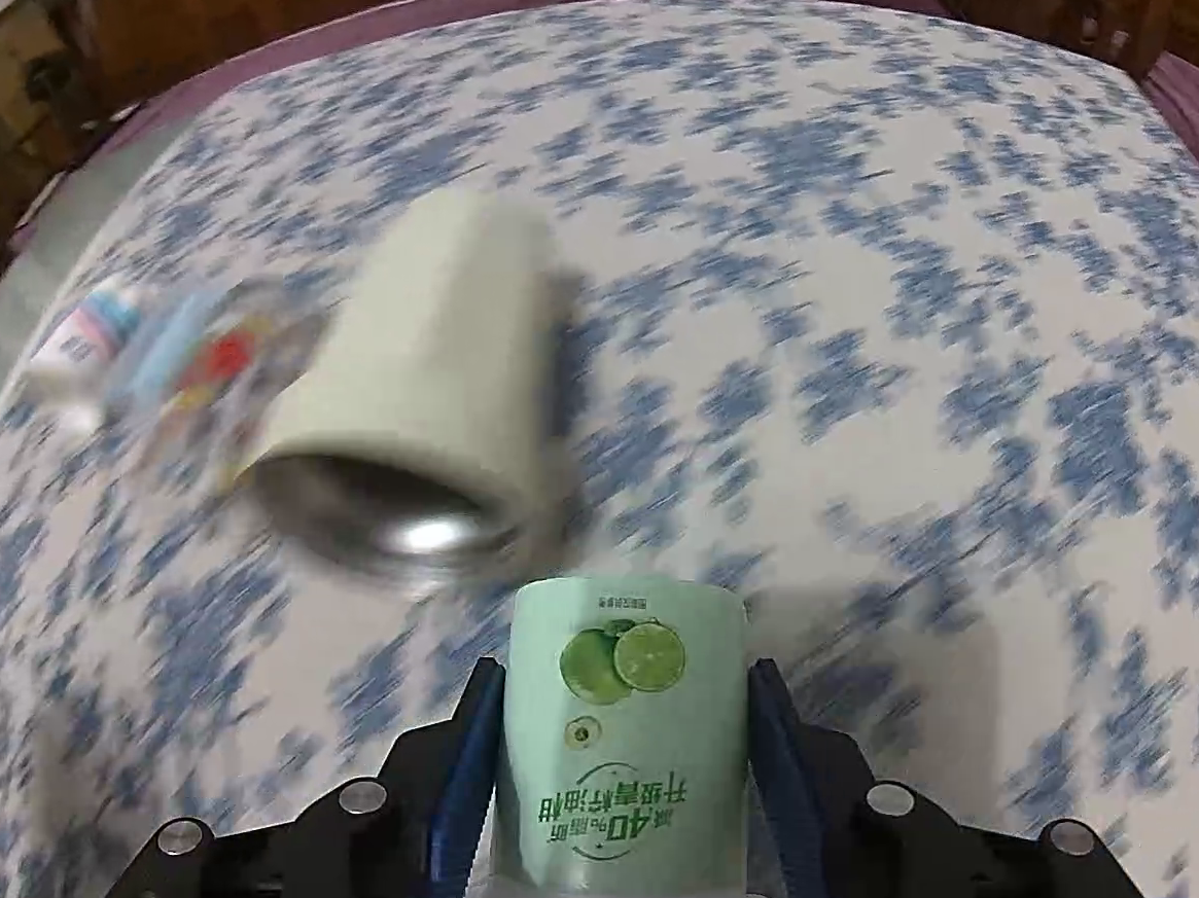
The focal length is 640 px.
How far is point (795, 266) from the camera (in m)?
0.26
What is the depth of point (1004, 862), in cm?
6.6
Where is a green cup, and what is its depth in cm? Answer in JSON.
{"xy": [626, 744], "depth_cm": 9.6}
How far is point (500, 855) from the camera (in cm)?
9.4
